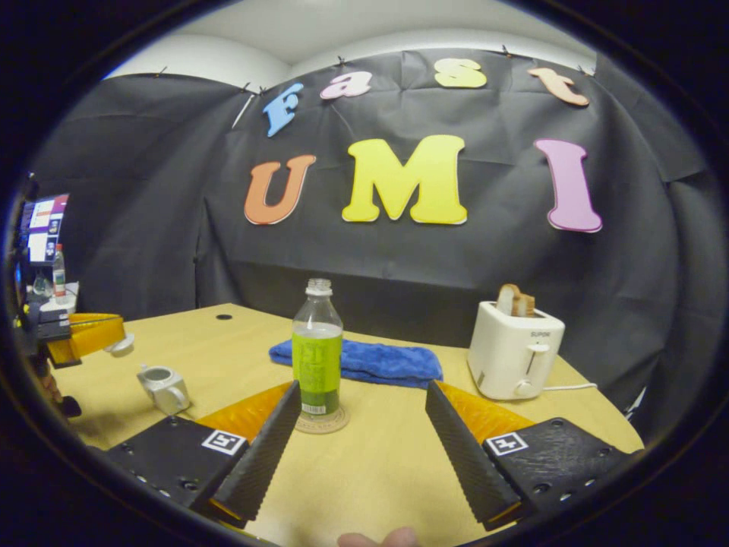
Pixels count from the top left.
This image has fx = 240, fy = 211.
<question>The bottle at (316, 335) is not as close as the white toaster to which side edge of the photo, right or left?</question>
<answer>right</answer>
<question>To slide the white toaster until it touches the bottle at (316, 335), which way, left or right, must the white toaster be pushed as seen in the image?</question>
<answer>left</answer>
